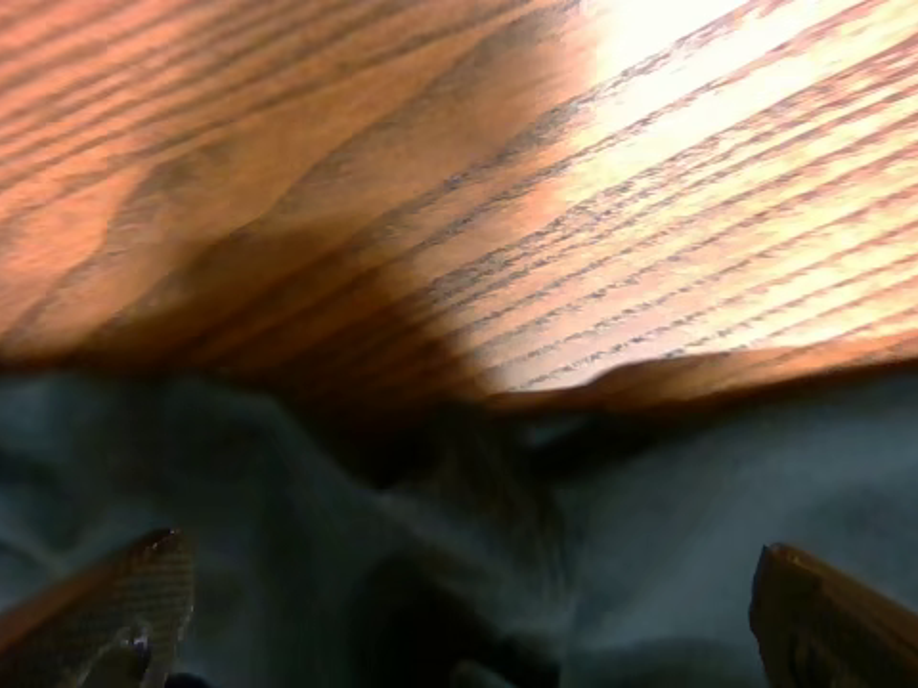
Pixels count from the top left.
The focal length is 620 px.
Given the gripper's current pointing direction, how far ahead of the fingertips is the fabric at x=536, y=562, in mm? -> 52 mm
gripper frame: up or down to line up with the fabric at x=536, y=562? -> Down
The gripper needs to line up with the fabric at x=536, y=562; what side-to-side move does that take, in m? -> Right 0.017 m
